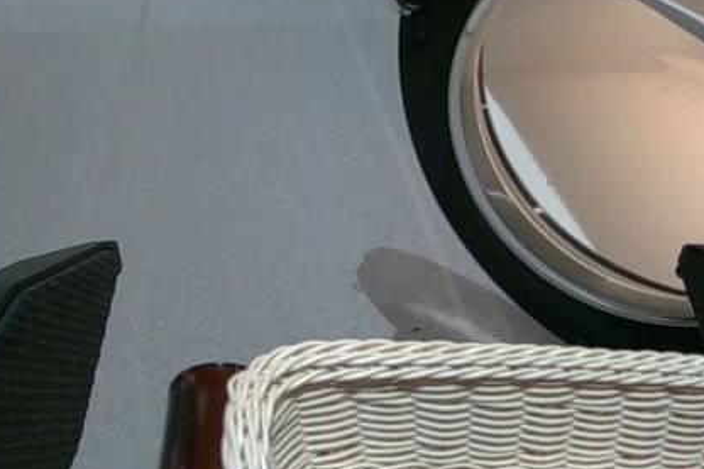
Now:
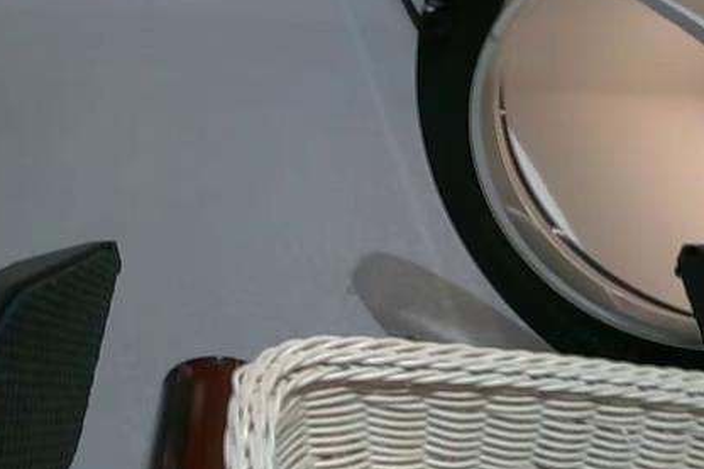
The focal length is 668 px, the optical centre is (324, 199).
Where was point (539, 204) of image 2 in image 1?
[524, 195]
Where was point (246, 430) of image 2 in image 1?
[240, 434]
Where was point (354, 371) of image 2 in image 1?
[341, 372]
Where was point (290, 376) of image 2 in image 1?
[281, 381]
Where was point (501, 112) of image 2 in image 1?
[482, 105]
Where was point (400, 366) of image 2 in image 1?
[384, 365]
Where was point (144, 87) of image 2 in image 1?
[143, 98]
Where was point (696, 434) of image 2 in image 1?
[674, 411]
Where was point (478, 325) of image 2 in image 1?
[484, 314]
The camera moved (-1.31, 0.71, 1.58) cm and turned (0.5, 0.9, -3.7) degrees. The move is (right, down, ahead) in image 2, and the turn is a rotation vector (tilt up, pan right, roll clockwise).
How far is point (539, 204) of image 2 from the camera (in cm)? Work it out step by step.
Match in image 1: (524, 195)
Lens distortion: small
Corrected for the turn = (524, 195) rotated by (-0.5, -0.9, 3.7) degrees = (512, 213)
Disparity in x = 512 - 539 = -27 px
Pixels from centre = 512 - 324 = 188 px
Depth = (focal length * move right - pixels from centre * move ahead) / disparity = (668 * (-1.31) - 188 * 1.58) / (-27) = (-875.08 - 297.04) / (-27) = -1172.12 / (-27) = 43.4 cm
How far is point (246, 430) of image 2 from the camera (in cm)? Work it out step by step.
Match in image 1: (240, 434)
Lens distortion: small
Corrected for the turn = (240, 434) rotated by (-0.5, -0.9, 3.7) degrees = (214, 435)
Disparity in x = 214 - 246 = -32 px
Pixels from centre = 214 - 324 = -110 px
Depth = (focal length * move right - pixels from centre * move ahead) / disparity = (668 * (-1.31) - (-110) * 1.58) / (-32) = (-875.08 - (-173.8)) / (-32) = -701.28 / (-32) = 21.9 cm
